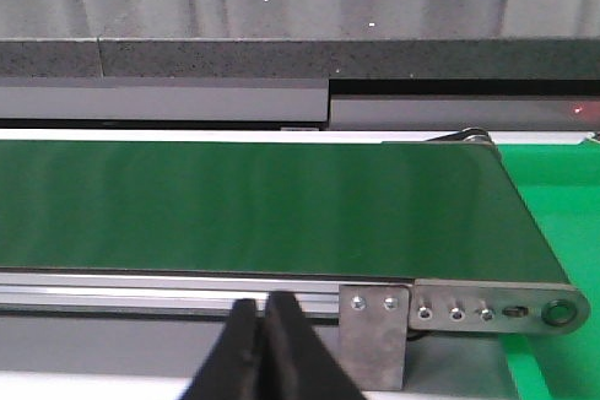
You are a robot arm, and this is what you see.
To line up with the green tray at [585, 383], the gripper must shift right.
The approach depth from the fingertips to the green tray at [585, 383] is about 152 mm.
To line up on the green tray at [585, 383], the camera view shows the gripper should go down.
